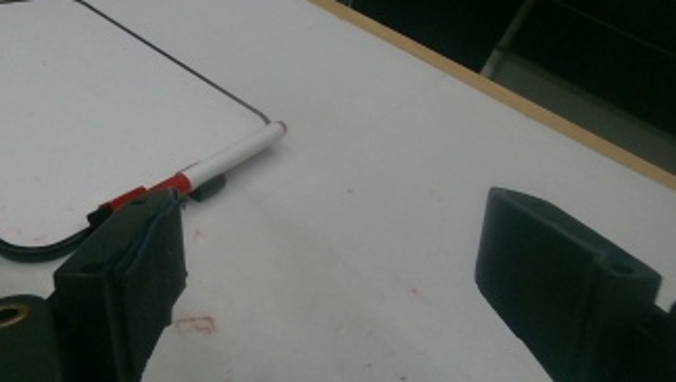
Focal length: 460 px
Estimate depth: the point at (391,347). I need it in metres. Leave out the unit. 0.184
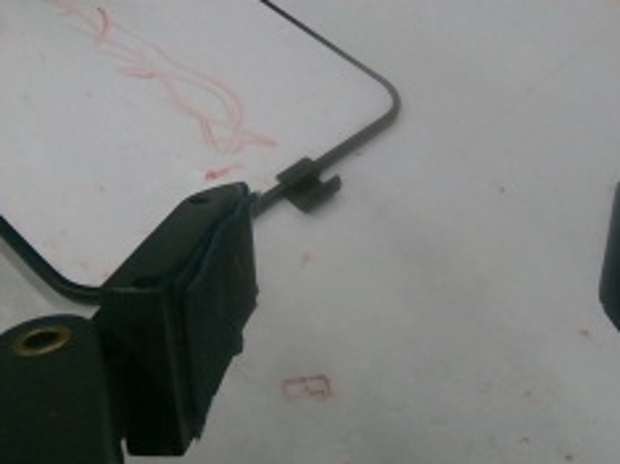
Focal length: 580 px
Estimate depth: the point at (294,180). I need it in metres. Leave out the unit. 0.213
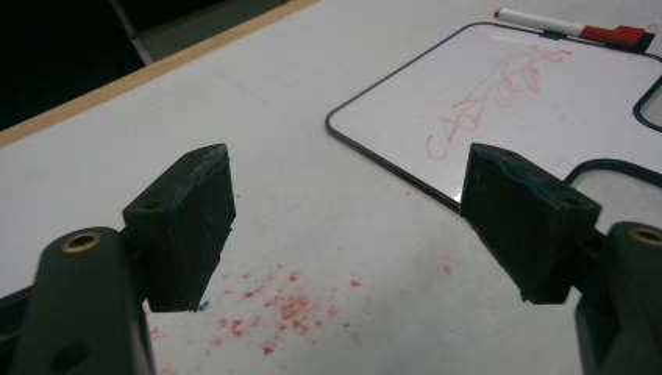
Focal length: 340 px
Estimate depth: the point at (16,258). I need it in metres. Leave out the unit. 0.214
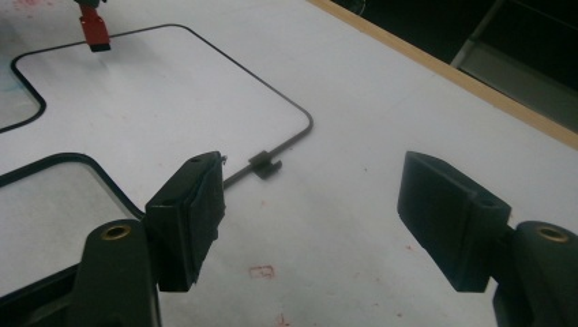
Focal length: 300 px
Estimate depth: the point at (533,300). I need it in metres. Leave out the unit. 0.053
